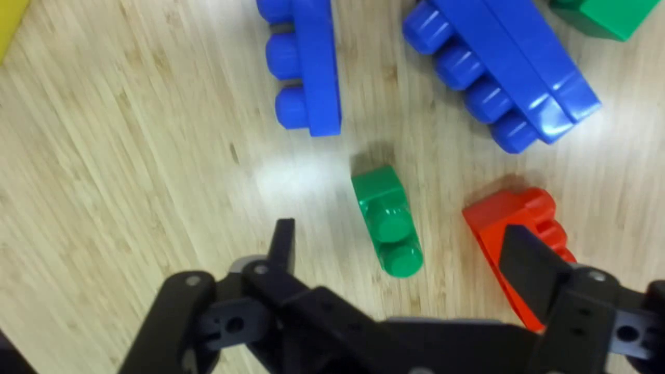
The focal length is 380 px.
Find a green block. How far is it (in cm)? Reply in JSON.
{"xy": [377, 185], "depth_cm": 25.7}
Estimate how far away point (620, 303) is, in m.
0.109
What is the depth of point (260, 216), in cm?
29.0
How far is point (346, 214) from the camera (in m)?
0.294
